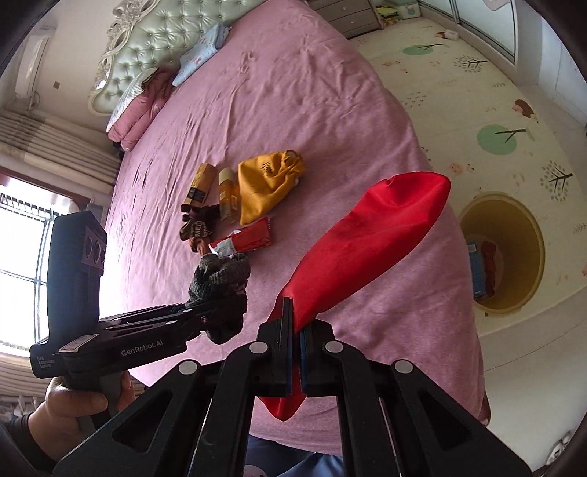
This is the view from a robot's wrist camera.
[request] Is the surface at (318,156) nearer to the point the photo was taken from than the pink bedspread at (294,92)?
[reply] yes
